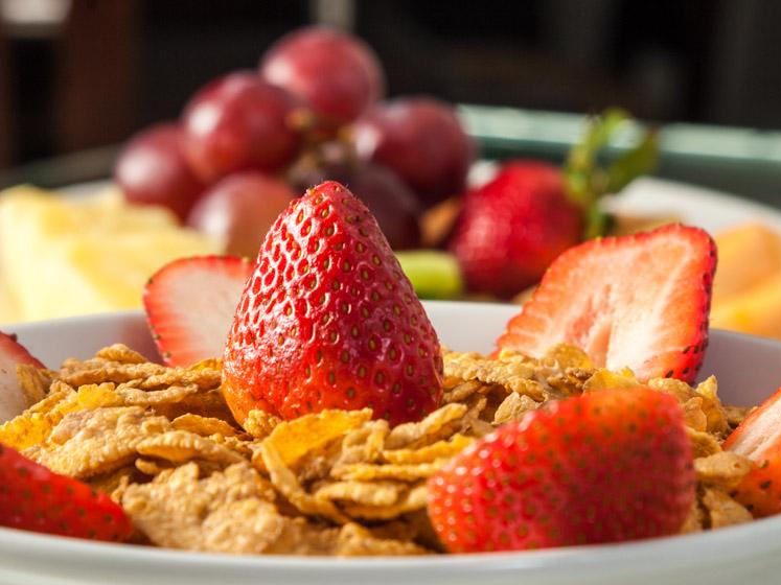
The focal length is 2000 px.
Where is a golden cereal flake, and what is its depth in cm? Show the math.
Pixel: (205, 509)
Opposite edges: (121, 502), (284, 519)
Apparent size = √((284 - 121)² + (519 - 502)²) = 164 px
Real size ≈ 2.5 cm
Depth = focal length × real size / apparent size = 2000 × 2.5 / 164 = 30.5 cm
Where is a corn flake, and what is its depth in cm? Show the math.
Pixel: (96, 440)
Opposite edges: (26, 455), (166, 420)
Apparent size = √((166 - 26)² + (455 - 420)²) = 144 px
Real size ≈ 2.3 cm
Depth = focal length × real size / apparent size = 2000 × 2.3 / 144 = 31.9 cm
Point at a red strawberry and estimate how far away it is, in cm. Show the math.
Pixel: (570, 476)
Opposite edges: (428, 510), (689, 447)
Apparent size = √((689 - 428)² + (510 - 447)²) = 268 px
Real size ≈ 3.9 cm
Depth = focal length × real size / apparent size = 2000 × 3.9 / 268 = 29.1 cm
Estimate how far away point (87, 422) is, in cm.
32.3
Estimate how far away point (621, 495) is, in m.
0.290
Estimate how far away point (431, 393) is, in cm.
32.8
